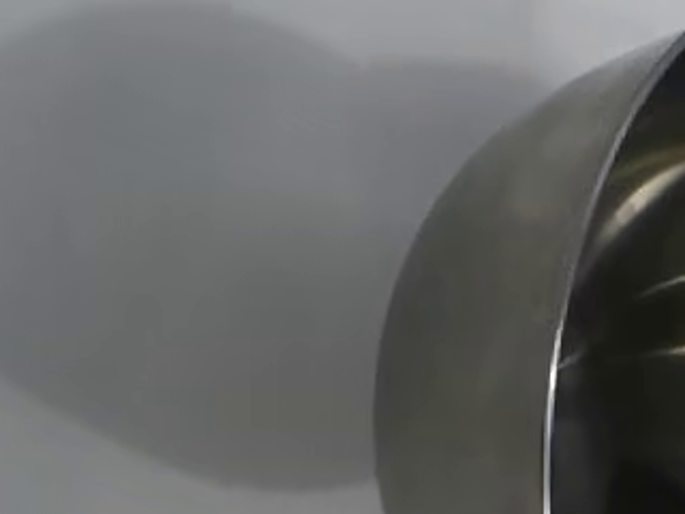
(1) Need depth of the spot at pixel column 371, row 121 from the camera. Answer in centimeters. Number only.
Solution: 40.8
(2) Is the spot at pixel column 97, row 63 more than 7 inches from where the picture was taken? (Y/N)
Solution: Y
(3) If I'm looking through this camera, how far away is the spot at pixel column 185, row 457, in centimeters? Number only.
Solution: 36.3
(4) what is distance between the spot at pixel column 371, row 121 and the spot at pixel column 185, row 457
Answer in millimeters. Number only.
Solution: 139
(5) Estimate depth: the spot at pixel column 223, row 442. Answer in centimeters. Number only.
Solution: 37.1
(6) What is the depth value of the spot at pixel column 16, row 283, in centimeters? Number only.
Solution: 33.8
